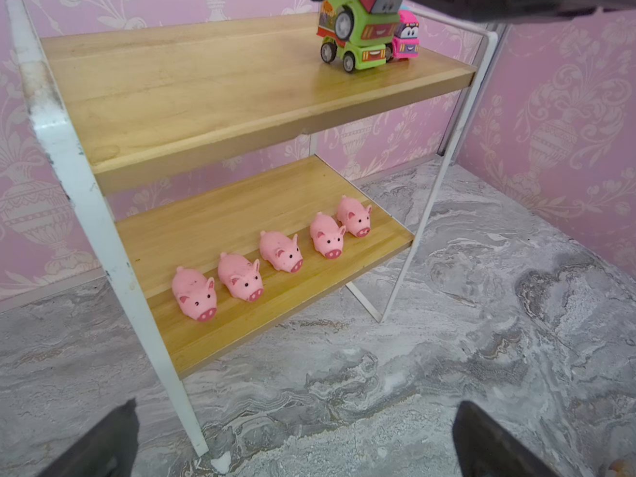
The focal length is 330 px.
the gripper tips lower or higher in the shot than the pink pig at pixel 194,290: Lower.
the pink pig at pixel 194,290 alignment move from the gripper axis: Left 85mm / down 75mm.
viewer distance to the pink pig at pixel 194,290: 274mm.
